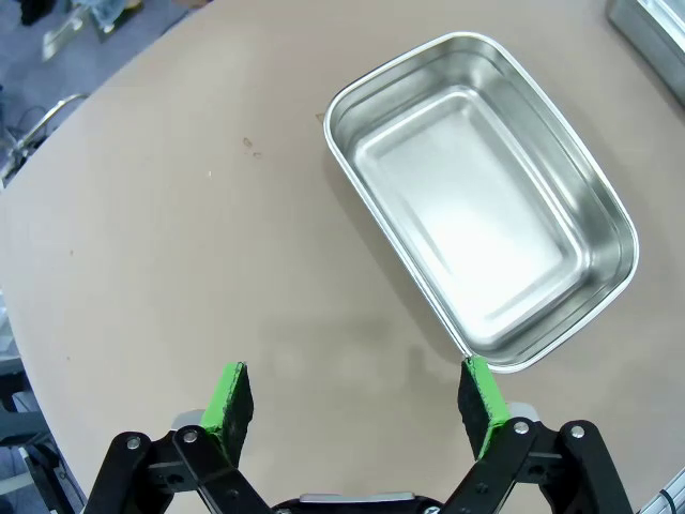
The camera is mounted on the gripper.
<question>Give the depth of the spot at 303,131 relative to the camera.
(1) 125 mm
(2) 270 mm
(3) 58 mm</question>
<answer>(2)</answer>
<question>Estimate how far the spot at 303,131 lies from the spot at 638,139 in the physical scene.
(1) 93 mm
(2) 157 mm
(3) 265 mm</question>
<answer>(3)</answer>
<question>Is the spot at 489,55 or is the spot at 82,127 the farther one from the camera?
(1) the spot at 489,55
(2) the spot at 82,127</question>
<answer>(2)</answer>
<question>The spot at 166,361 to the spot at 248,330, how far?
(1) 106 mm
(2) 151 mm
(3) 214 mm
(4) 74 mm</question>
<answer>(4)</answer>
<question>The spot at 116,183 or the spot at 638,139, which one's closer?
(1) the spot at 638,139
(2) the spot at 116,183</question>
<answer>(1)</answer>
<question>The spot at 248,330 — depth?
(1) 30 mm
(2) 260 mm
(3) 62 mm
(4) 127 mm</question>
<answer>(2)</answer>
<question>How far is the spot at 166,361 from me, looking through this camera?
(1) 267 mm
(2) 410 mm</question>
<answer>(1)</answer>
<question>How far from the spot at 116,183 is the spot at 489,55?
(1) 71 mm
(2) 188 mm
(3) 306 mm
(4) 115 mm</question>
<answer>(3)</answer>
